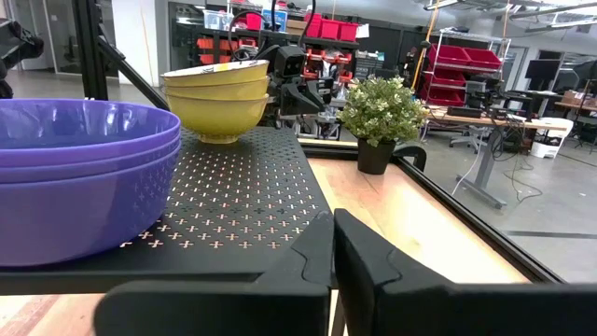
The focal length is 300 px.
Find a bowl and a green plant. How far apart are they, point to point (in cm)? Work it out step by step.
Bowl: at (69, 218), depth ≈ 12.4 cm
Green plant: at (382, 116), depth ≈ 59.8 cm
Gap across the image ≈ 29.3 cm
Depth gap = 59.8 - 12.4 = 47.4 cm
Total distance = sqrt(gap across the image^2 + depth gap^2) = sqrt(29.3^2 + 47.4^2) = 55.7 cm
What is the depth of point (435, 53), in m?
4.010
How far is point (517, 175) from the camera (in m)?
3.269
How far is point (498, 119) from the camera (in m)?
2.350
